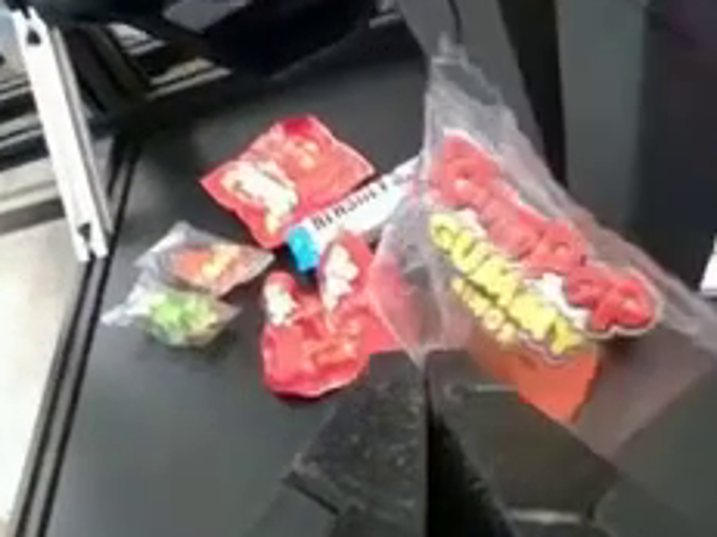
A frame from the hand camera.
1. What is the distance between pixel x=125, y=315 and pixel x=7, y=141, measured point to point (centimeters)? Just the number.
21.5
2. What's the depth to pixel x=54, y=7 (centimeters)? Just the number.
17.6
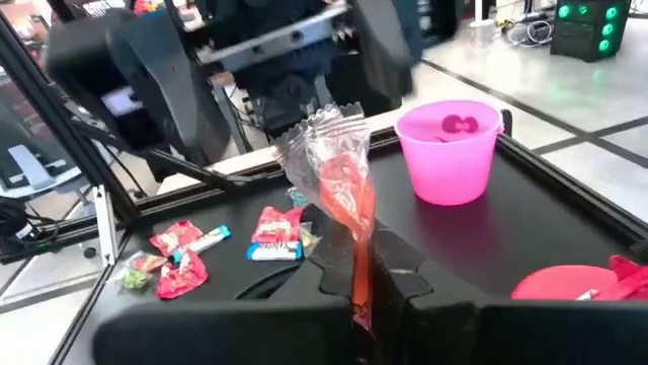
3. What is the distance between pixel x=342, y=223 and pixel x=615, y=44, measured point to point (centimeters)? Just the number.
357.2
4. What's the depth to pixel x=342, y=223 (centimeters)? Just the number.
9.6
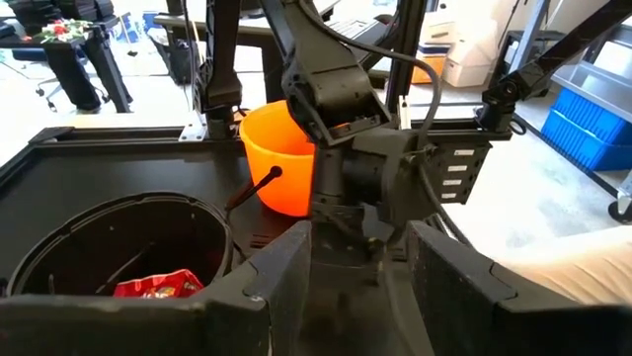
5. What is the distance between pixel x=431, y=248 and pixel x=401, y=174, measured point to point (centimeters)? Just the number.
17.1
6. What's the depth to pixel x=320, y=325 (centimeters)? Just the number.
37.0
